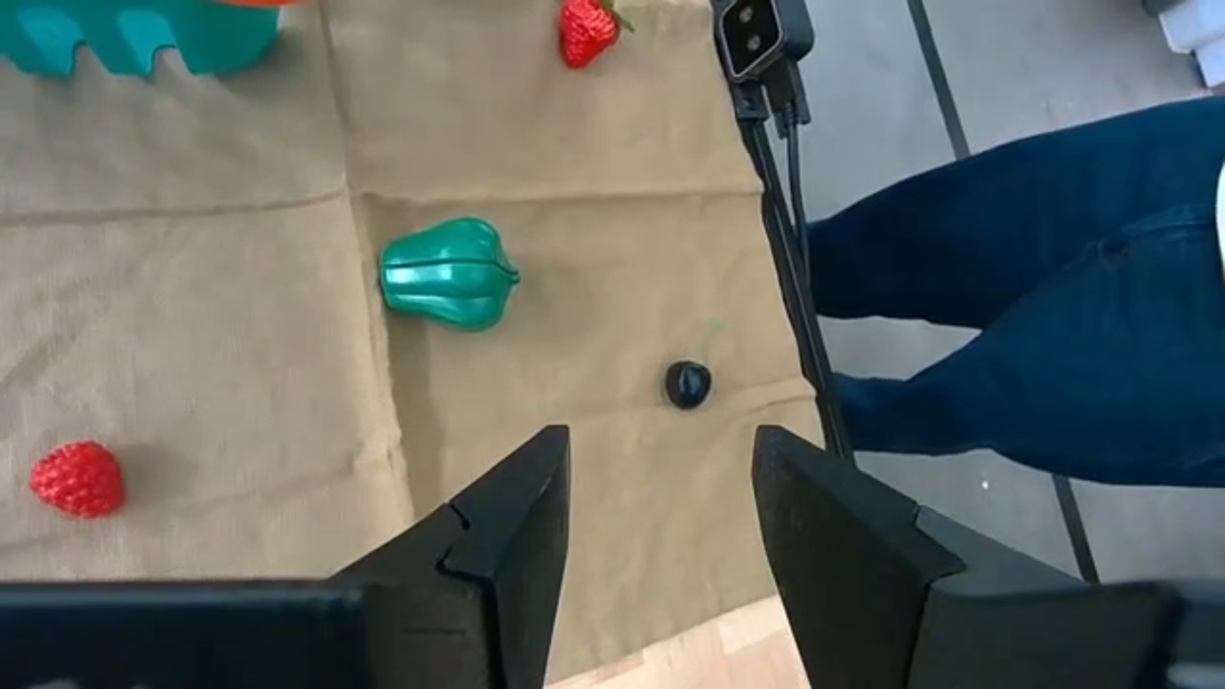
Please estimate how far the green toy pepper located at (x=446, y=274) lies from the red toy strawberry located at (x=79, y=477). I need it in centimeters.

14.5

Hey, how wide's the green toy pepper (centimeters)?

5.5

